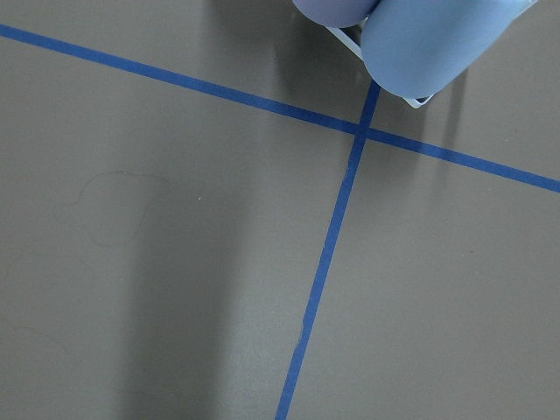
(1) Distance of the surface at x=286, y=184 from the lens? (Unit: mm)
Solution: roughly 360 millimetres
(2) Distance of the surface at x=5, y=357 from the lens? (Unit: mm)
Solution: roughly 363 millimetres
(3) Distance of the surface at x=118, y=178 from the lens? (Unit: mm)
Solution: roughly 358 millimetres
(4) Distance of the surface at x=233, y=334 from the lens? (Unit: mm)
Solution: roughly 365 millimetres
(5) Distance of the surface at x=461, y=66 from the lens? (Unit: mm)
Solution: roughly 250 millimetres
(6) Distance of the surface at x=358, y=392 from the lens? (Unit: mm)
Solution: roughly 369 millimetres
